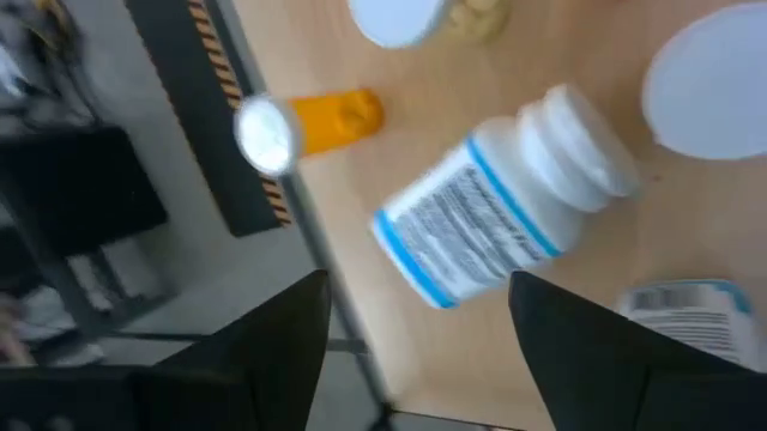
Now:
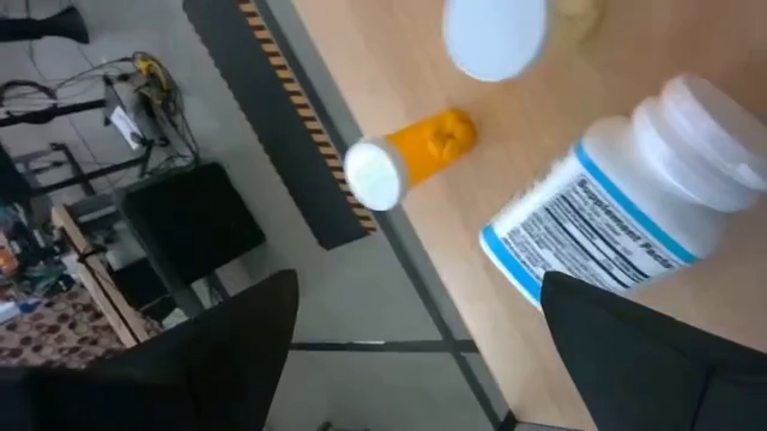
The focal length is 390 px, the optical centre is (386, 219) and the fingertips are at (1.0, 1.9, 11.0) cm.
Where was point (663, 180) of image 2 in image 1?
[538, 178]
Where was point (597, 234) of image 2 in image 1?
[478, 223]
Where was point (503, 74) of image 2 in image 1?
[401, 41]
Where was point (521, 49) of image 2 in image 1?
[417, 19]
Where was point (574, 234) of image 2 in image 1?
[458, 222]
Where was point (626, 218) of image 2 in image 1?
[504, 210]
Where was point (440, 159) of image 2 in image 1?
[344, 135]
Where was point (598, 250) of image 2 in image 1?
[478, 240]
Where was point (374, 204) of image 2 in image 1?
[267, 167]
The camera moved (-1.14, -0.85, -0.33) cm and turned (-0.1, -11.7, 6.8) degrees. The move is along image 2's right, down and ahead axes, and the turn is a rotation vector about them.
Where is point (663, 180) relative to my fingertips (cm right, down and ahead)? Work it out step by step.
Same point in image 1: (538, 178)
Lens distortion: small
Corrected for the turn = (538, 178) rotated by (0.1, 11.7, -6.8) degrees = (632, 148)
Shift in y = 148 − 180 = -32 px
Pixels from centre = 148 − 219 = -71 px
Depth = (focal length × move down − pixels from centre × move ahead) ÷ shift = (390 × (-0.85) − (-71) × (-0.33)) ÷ (-32) = (-331.5 − 23.43) ÷ (-32) = -354.93 ÷ (-32) = 11.1 cm
Right of the camera = (x − centre x) × depth ÷ focal length = (663 − 386) × 11.1 ÷ 390 = 7.9 cm
Down from the camera = (y − centre y) × depth ÷ focal length = (180 − 219) × 11.1 ÷ 390 = -1.1 cm
Offset = (right, down, depth) − fingertips = (7.9, -1.1, 11.1) − (1.0, 1.9, 11.0) = (6.9, -3.0, 0.1) cm
Between the fingers? no
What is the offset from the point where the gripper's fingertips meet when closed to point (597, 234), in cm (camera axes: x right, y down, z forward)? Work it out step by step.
Same point in image 1: (478, 223)
Lens distortion: small
Corrected for the turn = (478, 223) rotated by (0.1, 11.7, -6.8) degrees = (567, 206)
Shift in x = 567 − 597 = -30 px
Pixels from centre = 567 − 386 = 181 px
Depth = (focal length × move right − pixels from centre × move ahead) ÷ shift = (390 × (-1.14) − 181 × (-0.33)) ÷ (-30) = (-444.6 − (-59.73)) ÷ (-30) = -384.87 ÷ (-30) = 12.8 cm
Right of the camera = (x − centre x) × depth ÷ focal length = (597 − 386) × 12.8 ÷ 390 = 6.9 cm
Down from the camera = (y − centre y) × depth ÷ focal length = (234 − 219) × 12.8 ÷ 390 = 0.5 cm
Offset = (right, down, depth) − fingertips = (6.9, 0.5, 12.8) − (1.0, 1.9, 11.0) = (5.9, -1.4, 1.8) cm
Between the fingers? no
